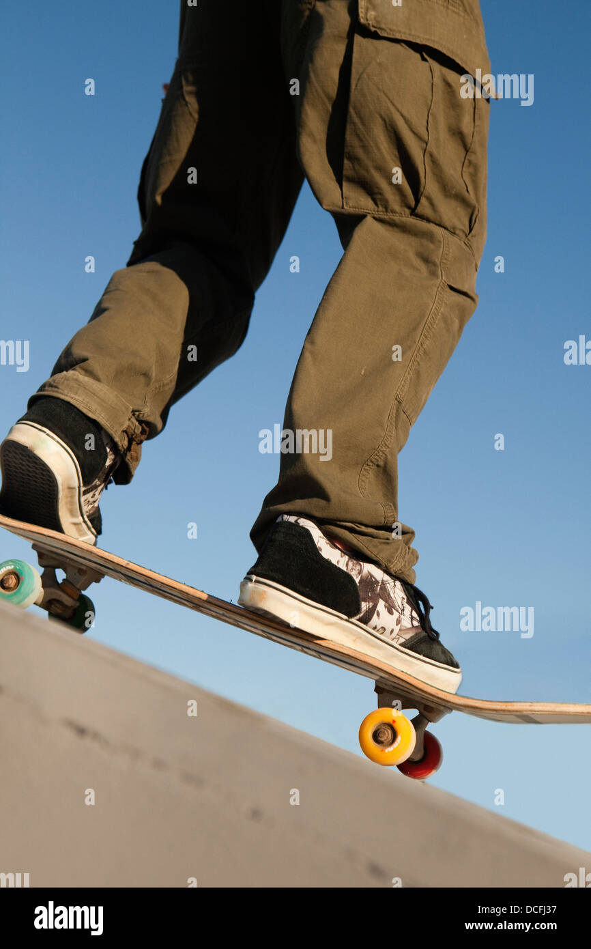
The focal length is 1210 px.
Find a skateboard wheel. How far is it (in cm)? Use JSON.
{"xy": [387, 737], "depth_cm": 126.5}
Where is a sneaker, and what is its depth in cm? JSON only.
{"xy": [347, 601], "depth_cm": 121.4}
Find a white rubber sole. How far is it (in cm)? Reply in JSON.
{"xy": [340, 630], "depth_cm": 121.7}
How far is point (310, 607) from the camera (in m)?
1.195
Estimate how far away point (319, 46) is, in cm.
126.3
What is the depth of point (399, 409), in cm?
124.7
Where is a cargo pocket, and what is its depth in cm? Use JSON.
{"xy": [170, 136], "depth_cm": 144.6}
